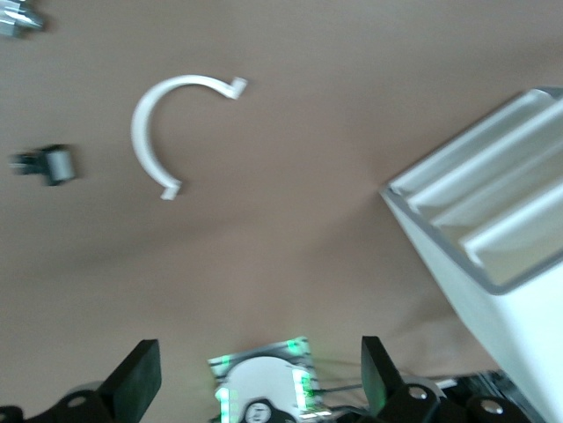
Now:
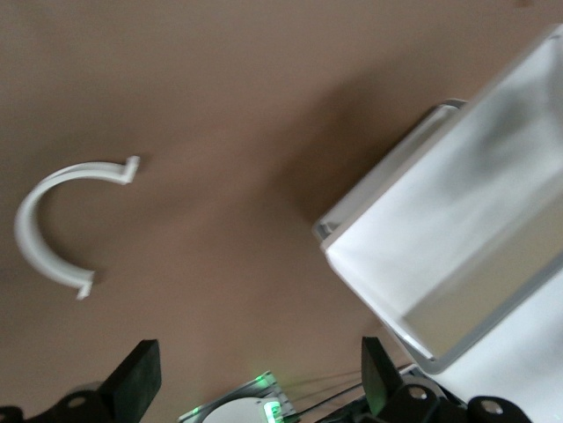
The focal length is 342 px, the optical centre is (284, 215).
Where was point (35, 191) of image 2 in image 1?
[158, 87]
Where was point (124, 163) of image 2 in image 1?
[233, 82]
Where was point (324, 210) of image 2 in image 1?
[397, 173]
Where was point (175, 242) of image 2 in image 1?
[255, 171]
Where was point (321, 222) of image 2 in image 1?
[391, 185]
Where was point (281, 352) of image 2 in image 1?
[321, 320]
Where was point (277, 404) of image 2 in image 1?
[307, 375]
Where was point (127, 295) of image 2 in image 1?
[200, 212]
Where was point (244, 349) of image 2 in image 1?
[289, 304]
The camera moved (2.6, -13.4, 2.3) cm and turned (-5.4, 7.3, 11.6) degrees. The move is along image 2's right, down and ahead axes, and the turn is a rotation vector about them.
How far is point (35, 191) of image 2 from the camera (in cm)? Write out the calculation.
Same point in image 1: (158, 87)
Lens distortion: small
Without the rotation = (158, 87) rotated by (5.4, -7.3, -11.6) degrees = (70, 75)
Disparity in y = 75 - 191 = -116 px
Pixels from centre = 75 - 215 = -140 px
Depth = (focal length * move down - pixels from centre * move ahead) / disparity = (342 * (-13.4) - (-140) * 2.3) / (-116) = (-4582.8 - (-322)) / (-116) = -4260.8 / (-116) = 36.7 cm
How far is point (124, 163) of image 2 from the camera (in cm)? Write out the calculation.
Same point in image 1: (233, 82)
Lens distortion: small
Without the rotation = (233, 82) rotated by (5.4, -7.3, -11.6) degrees = (153, 57)
Disparity in y = 57 - 163 = -106 px
Pixels from centre = 57 - 215 = -158 px
Depth = (focal length * move down - pixels from centre * move ahead) / disparity = (342 * (-13.4) - (-158) * 2.3) / (-106) = (-4582.8 - (-363.4)) / (-106) = -4219.4 / (-106) = 39.8 cm
